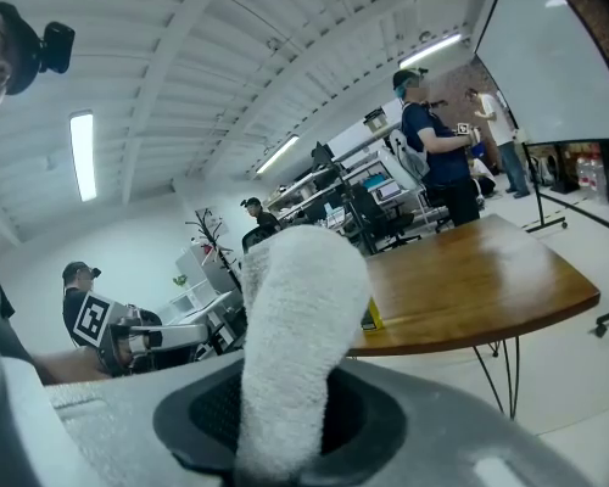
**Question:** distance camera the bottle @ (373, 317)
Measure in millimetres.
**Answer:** 404 mm.

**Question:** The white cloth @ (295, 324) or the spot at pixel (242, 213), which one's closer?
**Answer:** The white cloth @ (295, 324).

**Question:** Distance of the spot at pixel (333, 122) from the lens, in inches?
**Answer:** 147.7 in.

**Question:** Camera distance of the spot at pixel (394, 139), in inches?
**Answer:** 46.2 in.

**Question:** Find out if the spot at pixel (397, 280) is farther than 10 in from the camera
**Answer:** Yes.

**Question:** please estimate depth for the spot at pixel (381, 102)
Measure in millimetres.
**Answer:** 3288 mm.

